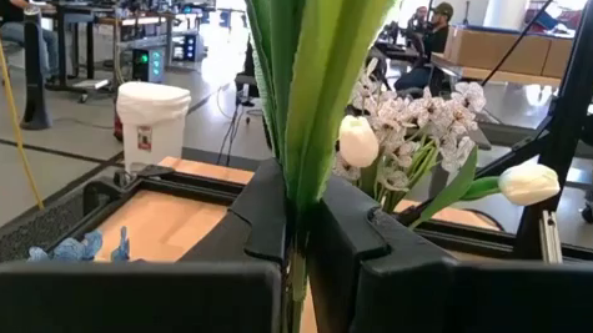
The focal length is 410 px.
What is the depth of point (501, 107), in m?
2.520
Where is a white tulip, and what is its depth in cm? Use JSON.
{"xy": [528, 180], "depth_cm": 34.0}
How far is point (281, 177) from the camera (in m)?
0.091
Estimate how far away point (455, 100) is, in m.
0.373
